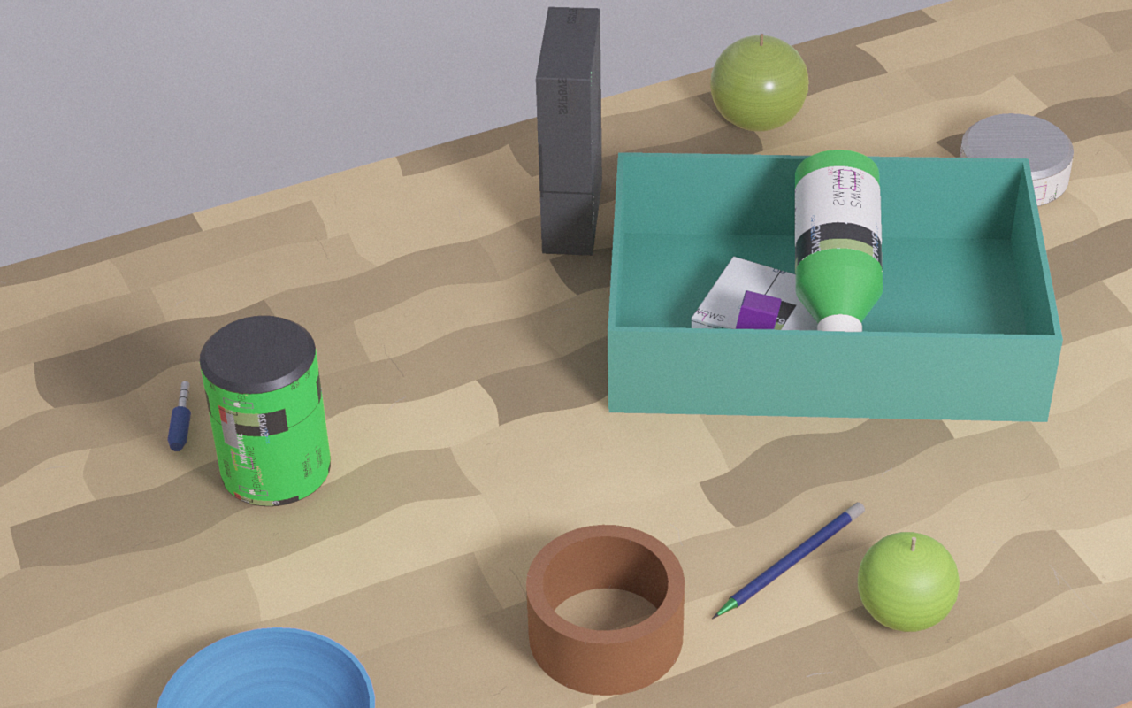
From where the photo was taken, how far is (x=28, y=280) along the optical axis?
154.2 centimetres

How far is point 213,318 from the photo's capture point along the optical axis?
1506 mm

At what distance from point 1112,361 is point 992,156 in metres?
0.208

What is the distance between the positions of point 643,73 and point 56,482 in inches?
63.12

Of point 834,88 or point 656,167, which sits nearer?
point 656,167

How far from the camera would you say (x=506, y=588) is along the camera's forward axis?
1304 millimetres

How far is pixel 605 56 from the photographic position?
9.448ft

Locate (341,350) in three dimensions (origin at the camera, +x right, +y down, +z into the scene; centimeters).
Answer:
(-16.1, -0.3, 147.7)

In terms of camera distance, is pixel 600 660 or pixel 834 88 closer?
pixel 600 660

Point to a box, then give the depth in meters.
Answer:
(569,129), 1.474 meters

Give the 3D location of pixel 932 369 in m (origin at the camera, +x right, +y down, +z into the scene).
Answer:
(0.246, 0.010, 1.380)

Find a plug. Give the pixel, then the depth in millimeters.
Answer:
(179, 420), 1406 millimeters

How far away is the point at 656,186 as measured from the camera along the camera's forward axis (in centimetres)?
153.4

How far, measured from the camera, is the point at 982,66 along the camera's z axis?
5.664 ft

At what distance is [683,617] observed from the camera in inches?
49.17

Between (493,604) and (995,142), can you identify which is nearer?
(493,604)

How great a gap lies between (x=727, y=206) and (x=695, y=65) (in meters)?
1.348

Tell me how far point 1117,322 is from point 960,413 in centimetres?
16.1

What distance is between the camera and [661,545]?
1.264 meters
